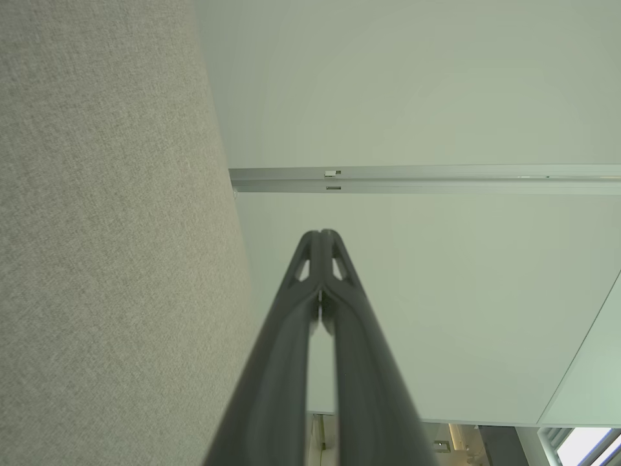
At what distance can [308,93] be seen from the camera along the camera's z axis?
23.14 inches

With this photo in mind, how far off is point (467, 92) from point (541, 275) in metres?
0.507

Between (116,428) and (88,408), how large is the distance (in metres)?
0.033

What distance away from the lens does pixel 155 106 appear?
23.2 cm

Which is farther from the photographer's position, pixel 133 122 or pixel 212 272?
pixel 212 272

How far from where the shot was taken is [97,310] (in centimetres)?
18.4

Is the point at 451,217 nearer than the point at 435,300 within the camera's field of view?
Yes

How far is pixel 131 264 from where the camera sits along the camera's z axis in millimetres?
211

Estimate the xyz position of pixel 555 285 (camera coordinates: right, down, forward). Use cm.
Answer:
(62.2, 13.2, 78.6)

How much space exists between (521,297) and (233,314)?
767 mm

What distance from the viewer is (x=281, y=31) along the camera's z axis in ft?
1.749

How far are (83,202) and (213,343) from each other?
225 millimetres

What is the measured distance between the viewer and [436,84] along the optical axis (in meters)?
0.559

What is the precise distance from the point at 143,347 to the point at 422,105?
22.85 inches

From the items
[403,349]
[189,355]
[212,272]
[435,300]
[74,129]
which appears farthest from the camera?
[403,349]

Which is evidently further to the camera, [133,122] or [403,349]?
[403,349]

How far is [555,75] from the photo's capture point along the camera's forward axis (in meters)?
0.529

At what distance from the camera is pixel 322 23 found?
1.711 ft

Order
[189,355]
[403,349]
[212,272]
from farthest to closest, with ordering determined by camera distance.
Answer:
1. [403,349]
2. [212,272]
3. [189,355]

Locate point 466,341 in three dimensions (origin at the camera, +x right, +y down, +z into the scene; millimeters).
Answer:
(457, 318, 928)

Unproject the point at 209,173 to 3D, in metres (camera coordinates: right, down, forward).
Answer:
(-0.105, -0.062, 0.328)

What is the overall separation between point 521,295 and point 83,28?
0.972 m

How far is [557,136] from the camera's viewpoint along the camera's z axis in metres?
0.589
